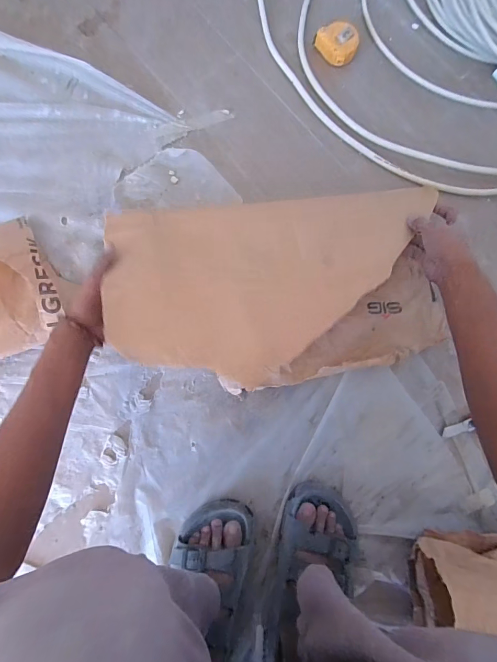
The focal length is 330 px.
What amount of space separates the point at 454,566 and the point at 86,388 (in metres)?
0.572

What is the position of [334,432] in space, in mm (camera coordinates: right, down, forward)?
(138, 163, 533)

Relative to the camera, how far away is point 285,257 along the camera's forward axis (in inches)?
18.95

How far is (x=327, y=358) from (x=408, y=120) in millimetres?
474

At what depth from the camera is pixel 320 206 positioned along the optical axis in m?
0.515

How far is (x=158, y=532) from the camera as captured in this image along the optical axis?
0.498m

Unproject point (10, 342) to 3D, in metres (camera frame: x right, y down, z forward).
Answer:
(-0.356, 0.017, 0.493)

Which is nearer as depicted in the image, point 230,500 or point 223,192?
point 230,500

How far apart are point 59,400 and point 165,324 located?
15.0 cm

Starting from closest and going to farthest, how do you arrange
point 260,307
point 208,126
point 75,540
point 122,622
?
point 122,622 < point 260,307 < point 75,540 < point 208,126

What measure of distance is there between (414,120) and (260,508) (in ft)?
2.406

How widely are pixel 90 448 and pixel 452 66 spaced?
3.097 ft

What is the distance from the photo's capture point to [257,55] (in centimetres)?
60.5

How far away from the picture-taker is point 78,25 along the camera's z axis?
1.979ft

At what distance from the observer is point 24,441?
0.351 m

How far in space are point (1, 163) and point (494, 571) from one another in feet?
3.116

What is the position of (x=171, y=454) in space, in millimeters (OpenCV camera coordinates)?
(-122, 196, 523)

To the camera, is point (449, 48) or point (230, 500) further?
point (449, 48)

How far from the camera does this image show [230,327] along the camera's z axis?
0.432 m

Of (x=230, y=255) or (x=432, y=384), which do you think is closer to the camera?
(x=230, y=255)

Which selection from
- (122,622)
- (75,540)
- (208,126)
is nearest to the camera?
(122,622)

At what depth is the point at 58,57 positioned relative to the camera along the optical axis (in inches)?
22.38

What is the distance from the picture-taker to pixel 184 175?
0.576m
